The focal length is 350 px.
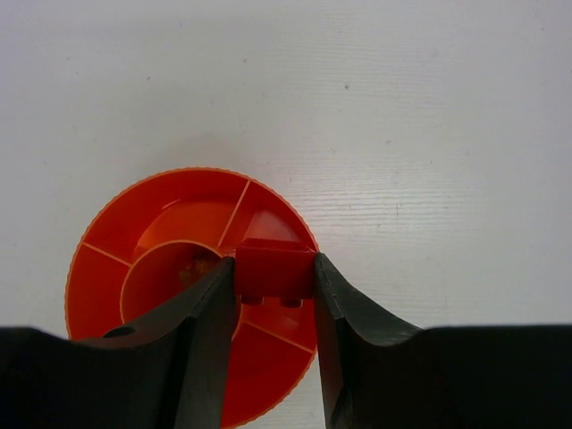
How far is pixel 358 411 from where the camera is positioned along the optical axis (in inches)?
2.56

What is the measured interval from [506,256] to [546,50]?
0.19 m

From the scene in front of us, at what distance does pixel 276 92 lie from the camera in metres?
0.31

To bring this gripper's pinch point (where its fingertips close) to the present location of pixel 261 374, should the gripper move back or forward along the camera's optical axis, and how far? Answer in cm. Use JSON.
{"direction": "forward", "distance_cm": 5.8}

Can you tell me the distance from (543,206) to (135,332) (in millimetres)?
333

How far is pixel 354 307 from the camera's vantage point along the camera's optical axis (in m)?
0.09

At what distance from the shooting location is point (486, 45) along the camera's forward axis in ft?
1.01

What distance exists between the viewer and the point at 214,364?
0.322 ft

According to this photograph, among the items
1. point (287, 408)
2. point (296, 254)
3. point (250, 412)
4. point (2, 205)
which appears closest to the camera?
point (296, 254)

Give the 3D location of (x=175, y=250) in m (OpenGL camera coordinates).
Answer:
(-0.064, -0.019, -0.200)

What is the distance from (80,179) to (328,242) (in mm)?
219

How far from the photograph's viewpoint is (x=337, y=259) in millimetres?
292

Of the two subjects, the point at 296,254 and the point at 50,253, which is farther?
the point at 50,253

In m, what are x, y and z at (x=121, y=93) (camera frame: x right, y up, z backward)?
(-0.146, 0.109, -0.309)

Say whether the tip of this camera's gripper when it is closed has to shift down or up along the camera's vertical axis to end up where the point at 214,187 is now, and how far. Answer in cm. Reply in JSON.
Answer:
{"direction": "up", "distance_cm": 3.9}

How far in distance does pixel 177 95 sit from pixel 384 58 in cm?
18.5

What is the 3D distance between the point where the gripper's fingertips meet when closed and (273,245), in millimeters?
8

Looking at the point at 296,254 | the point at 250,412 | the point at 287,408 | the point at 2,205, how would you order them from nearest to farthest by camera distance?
the point at 296,254 < the point at 250,412 < the point at 287,408 < the point at 2,205

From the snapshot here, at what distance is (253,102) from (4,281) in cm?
25.9

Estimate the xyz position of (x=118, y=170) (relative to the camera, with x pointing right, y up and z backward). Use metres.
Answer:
(-0.146, 0.040, -0.302)

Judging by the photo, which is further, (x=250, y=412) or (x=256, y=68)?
(x=256, y=68)

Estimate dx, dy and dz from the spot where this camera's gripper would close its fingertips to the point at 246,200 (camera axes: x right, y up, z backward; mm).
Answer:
(-21, 30, -75)

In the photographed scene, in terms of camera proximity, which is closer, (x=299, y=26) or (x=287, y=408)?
(x=287, y=408)

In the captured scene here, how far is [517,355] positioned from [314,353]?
6.80 inches

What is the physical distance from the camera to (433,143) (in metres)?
0.30

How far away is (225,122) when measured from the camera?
305mm

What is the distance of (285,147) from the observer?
11.89 inches
